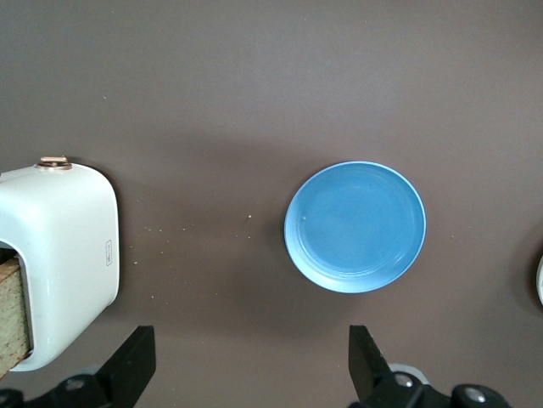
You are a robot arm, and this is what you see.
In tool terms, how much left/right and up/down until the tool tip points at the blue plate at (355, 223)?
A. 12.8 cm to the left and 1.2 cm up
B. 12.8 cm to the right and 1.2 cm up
B
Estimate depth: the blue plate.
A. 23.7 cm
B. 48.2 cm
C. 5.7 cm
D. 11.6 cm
B
